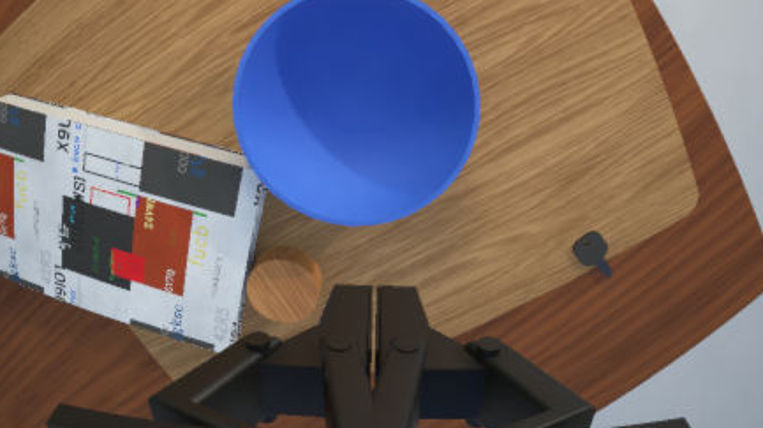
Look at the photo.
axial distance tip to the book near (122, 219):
20.4cm
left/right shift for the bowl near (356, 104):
1.4cm left
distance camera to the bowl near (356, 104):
33.5cm
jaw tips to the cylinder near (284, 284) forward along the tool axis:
20.8cm
